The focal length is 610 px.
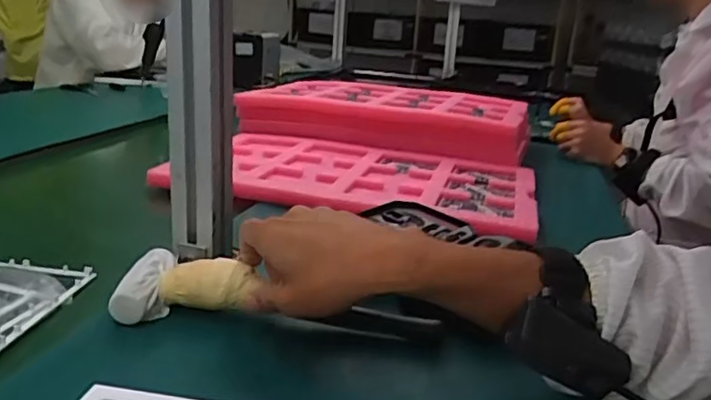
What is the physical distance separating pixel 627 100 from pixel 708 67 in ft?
2.626

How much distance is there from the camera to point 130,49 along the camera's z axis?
1.614 m

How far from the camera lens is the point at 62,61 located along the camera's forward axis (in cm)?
171.7

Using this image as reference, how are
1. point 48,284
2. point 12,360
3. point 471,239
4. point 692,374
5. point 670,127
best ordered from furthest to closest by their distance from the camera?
point 670,127
point 471,239
point 48,284
point 12,360
point 692,374

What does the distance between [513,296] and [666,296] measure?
8.6cm

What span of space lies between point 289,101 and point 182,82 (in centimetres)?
59.8

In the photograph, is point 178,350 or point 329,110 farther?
point 329,110

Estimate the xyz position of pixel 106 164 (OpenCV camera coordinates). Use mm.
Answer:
(-391, -55, 952)

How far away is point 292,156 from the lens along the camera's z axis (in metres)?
0.916

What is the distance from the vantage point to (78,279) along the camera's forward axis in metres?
0.521

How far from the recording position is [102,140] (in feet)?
3.339

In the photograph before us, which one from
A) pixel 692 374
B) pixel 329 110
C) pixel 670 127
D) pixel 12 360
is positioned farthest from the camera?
pixel 670 127

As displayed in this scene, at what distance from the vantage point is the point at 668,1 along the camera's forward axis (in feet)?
3.812

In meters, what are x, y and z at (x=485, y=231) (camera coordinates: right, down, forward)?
(0.138, 0.033, 0.646)

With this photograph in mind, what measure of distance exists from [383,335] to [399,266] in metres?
0.104

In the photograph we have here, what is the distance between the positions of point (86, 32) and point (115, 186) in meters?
0.874

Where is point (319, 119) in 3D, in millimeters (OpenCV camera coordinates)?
(-61, -136, 1031)

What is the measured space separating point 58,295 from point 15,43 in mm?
2166

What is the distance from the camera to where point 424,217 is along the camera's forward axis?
26.28 inches

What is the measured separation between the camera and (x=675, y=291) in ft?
1.153

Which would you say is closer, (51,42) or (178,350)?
(178,350)

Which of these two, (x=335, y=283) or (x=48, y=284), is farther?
(x=48, y=284)

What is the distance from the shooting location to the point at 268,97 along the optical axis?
3.569 feet
